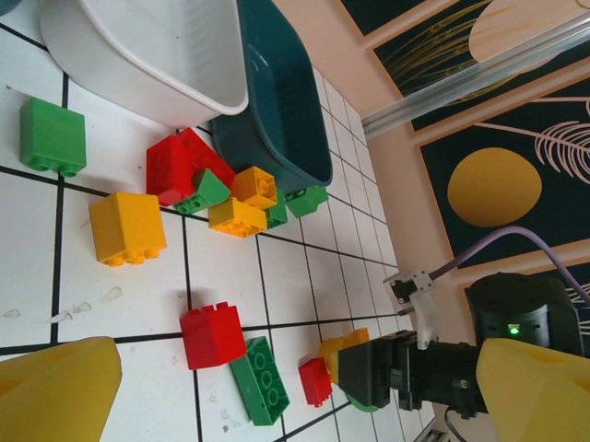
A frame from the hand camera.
As the camera sees it, getting the white tub at (164, 59) to the green brick at (52, 129) takes a move of 2 centimetres left, 10 centimetres down and 13 centimetres back.
Increasing the gripper's distance from the yellow brick at (127, 229) requires a lateral move to the right.
The gripper backs away from the dark teal tub at (279, 131) by moving to the right.
In terms of distance from the viewer, the dark teal tub at (279, 131) is, compared with the green brick at (52, 129), farther.
